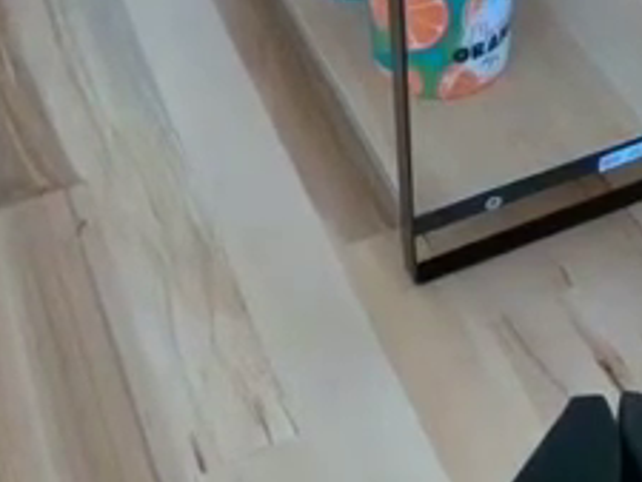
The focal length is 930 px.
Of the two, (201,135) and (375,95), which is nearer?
(375,95)

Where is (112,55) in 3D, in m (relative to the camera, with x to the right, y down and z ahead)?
(-0.103, -0.095, 0.511)

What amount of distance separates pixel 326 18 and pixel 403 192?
12.7 cm

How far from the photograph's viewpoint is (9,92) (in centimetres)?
50.1

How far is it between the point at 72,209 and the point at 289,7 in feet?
0.45

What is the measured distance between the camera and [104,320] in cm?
40.8

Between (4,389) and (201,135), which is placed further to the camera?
(201,135)

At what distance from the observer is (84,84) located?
19.65 inches

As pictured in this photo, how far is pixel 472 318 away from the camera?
15.25 inches

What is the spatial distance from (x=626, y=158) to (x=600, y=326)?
73 mm

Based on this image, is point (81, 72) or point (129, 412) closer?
point (129, 412)

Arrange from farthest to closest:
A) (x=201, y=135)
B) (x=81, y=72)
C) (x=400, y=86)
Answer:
(x=81, y=72)
(x=201, y=135)
(x=400, y=86)

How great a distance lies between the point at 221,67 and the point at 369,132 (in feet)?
0.42

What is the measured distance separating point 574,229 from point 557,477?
0.35 meters

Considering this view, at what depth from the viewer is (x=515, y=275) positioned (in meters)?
0.40

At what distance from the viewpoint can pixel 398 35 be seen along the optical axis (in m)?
0.29

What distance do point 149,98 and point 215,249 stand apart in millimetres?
105

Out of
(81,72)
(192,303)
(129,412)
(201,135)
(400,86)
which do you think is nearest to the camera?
(400,86)

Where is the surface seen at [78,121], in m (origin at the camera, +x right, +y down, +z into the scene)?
(-0.113, -0.057, 0.484)

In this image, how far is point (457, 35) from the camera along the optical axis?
37.9 cm

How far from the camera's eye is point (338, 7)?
1.474ft

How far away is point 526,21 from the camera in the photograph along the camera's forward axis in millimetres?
433

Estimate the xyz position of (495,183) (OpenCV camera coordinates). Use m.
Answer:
(0.072, -0.023, 0.375)
